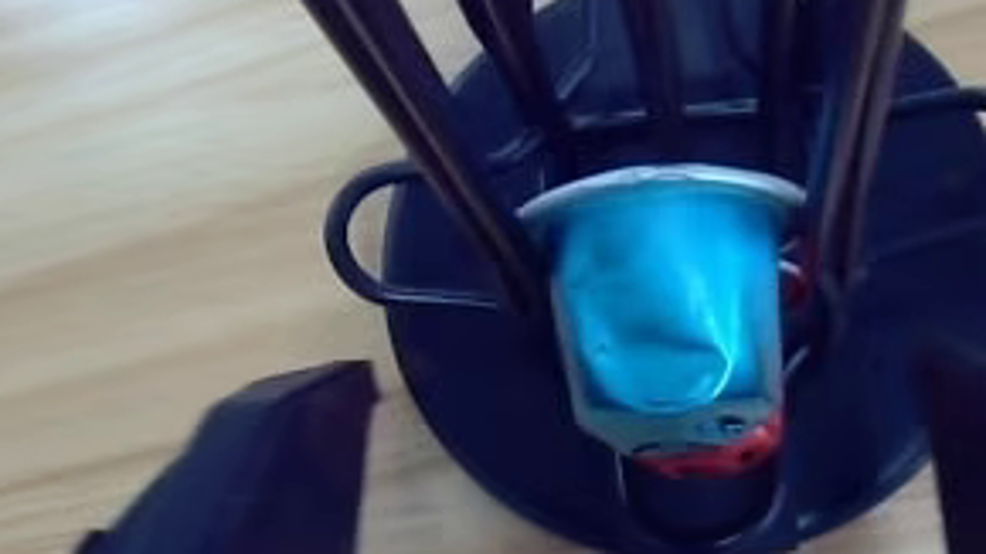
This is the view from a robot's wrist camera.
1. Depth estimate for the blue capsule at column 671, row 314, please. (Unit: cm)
~10.7 centimetres.
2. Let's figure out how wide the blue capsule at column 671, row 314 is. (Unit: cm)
~2.6 centimetres.
